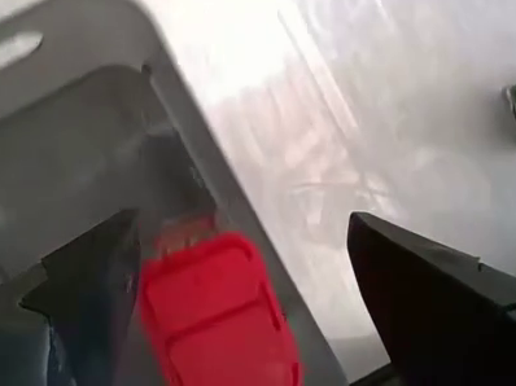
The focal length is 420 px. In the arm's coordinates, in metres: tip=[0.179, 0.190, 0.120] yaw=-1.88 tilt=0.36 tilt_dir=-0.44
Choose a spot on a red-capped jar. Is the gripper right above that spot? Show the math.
Red-capped jar: pixel (210, 309)
Spot straight below the gripper: (219, 186)
Gap right in the image ≈ -0.008 m
Gap up in the image ≈ -0.037 m
Image right, in the arm's axes = (cos(yaw), sin(yaw)) = (cos(-1.88), sin(-1.88)) = (-0.304, -0.953)
Image up, in the arm's axes = (-sin(yaw), cos(yaw)) = (0.953, -0.304)
Move = gap right * image right + gap up * image up = -0.008 * (-0.304, -0.953) + (-0.037) * (0.953, -0.304) = (-0.033, 0.019) m
New position = tip + move = (0.179, 0.190) + (-0.033, 0.019) = (0.146, 0.209) m
Length of the move = sqrt((-0.033)^2 + 0.019^2) = 0.038 m
Lined up (within 0.02 m)? 0.038 >= 0.02, so no
